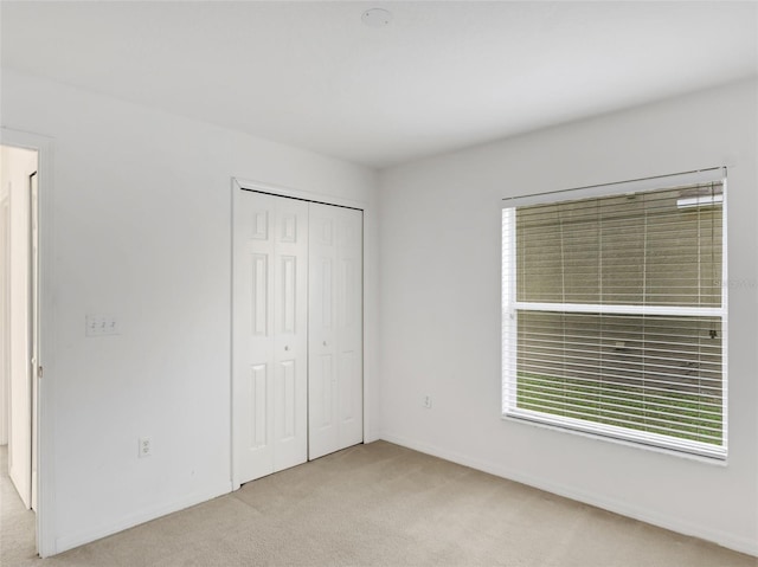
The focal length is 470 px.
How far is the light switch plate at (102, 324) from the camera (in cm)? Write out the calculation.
Endpoints: (85, 325), (119, 326)
True size ≈ 19.3 cm
Apparent size = √((119 − 85)² + (326 − 325)²) = 34 px
Depth = focal length × true size / apparent size = 470 × 19.3 / 34 = 266.8 cm
